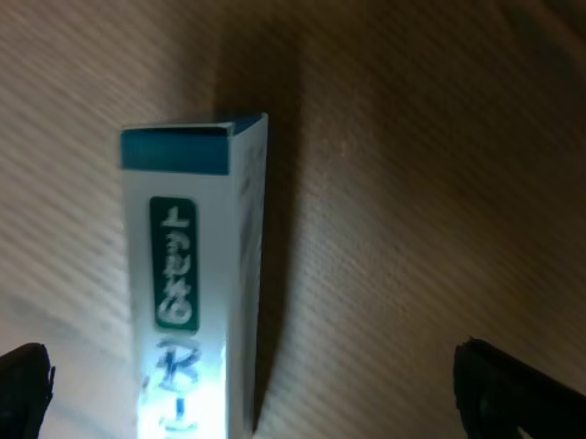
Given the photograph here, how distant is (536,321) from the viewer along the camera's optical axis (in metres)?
0.17

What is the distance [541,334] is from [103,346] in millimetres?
184

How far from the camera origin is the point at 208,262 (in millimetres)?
82

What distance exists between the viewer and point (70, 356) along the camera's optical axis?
6.51 inches

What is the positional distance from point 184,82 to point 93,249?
2.94 inches

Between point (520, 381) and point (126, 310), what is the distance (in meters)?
0.14

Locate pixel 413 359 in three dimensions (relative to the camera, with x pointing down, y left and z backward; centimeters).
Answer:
(5.9, -5.0, -17.2)

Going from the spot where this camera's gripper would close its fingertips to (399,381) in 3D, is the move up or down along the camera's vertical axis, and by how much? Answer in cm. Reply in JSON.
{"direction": "down", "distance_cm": 3.6}

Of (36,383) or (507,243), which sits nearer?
(36,383)

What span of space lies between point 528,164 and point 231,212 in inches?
4.73

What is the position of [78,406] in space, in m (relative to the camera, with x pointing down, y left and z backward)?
(0.086, 0.099, -0.173)

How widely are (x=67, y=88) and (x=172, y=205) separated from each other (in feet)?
0.29

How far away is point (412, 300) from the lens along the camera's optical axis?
0.16m

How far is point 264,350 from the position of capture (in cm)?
16.8

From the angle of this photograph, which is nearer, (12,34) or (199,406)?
(199,406)

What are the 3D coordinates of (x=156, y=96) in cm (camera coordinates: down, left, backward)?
(-4.3, 4.8, -13.6)

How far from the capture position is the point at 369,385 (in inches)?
6.89

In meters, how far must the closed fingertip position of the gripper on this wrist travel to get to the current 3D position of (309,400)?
0.10

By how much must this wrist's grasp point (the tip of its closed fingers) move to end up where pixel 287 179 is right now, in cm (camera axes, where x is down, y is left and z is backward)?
(-4.8, -0.7, -5.2)

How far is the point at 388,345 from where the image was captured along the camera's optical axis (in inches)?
6.67

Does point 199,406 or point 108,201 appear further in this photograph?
point 108,201

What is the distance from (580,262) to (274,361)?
0.13 meters

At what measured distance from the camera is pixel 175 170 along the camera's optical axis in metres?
0.07

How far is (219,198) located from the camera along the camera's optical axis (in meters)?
0.08

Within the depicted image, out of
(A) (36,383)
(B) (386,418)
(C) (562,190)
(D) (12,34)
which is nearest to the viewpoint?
(A) (36,383)

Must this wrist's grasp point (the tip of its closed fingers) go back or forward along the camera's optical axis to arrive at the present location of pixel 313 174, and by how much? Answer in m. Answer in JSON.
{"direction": "forward", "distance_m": 0.052}

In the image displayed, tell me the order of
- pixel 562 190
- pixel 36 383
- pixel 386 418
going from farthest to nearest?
pixel 386 418 > pixel 562 190 > pixel 36 383
